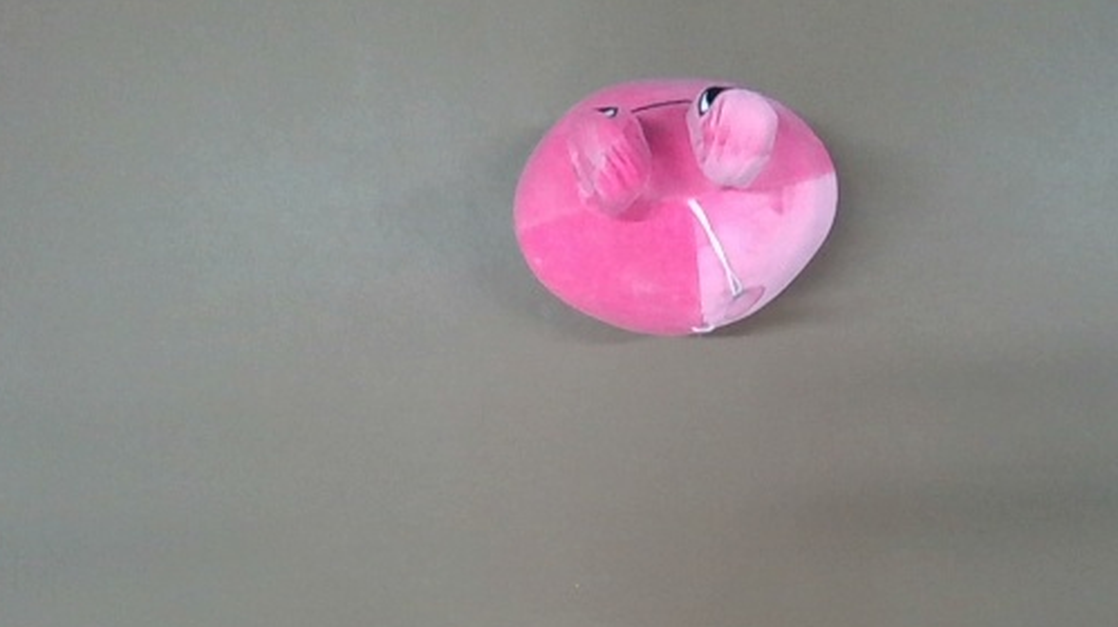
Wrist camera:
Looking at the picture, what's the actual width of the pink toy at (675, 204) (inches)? 6.7 in wide.
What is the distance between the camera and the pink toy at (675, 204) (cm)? It's about 45.7 cm away.
